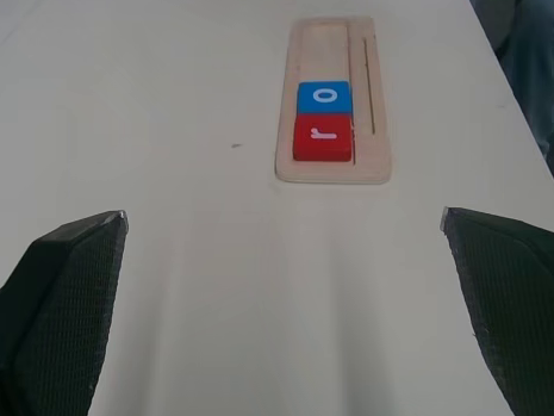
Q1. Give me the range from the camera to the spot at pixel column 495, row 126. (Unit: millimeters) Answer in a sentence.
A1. That's 247 mm.

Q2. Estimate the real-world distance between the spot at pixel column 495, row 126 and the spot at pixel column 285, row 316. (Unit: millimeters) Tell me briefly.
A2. roughly 152 mm

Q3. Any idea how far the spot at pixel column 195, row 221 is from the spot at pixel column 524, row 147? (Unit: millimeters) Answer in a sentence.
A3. I get 165 mm.

